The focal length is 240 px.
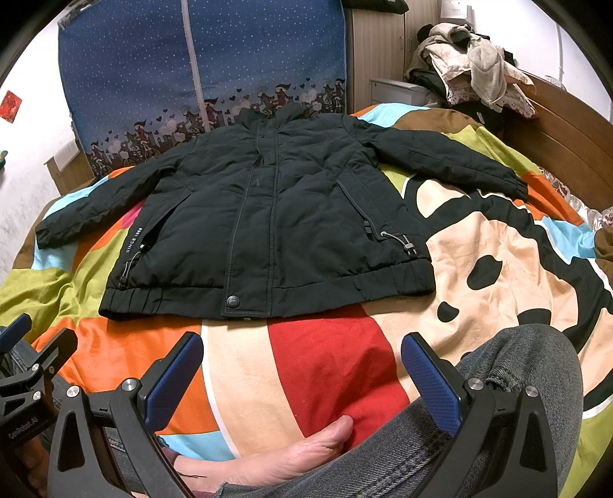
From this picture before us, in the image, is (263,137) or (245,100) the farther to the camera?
(245,100)

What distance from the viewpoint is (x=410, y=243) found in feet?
0.927

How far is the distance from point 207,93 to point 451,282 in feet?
3.840

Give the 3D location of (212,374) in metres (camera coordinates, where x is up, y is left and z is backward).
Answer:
(-0.106, 0.091, -0.207)

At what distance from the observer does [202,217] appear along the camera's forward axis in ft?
1.064

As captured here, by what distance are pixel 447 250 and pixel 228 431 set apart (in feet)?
1.267

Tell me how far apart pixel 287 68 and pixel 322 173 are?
924mm

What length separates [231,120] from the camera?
3.107 ft

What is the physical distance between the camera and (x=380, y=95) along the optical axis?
102.6cm

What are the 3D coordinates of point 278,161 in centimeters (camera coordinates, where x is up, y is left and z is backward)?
(21.9, 5.1, -45.0)

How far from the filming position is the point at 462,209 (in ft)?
1.280

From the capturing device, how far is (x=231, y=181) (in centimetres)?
37.5

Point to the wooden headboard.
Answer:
[563, 130]

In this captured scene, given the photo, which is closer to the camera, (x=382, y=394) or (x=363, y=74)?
(x=382, y=394)

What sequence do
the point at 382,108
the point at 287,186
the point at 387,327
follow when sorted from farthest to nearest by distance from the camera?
the point at 382,108, the point at 287,186, the point at 387,327

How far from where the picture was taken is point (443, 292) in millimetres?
268

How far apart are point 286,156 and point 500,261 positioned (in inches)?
18.45

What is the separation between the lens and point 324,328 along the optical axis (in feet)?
0.766
